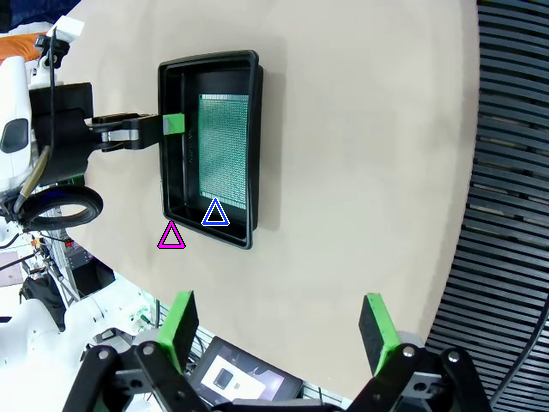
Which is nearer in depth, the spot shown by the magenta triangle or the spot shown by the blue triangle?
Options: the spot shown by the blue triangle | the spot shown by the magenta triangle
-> the spot shown by the blue triangle
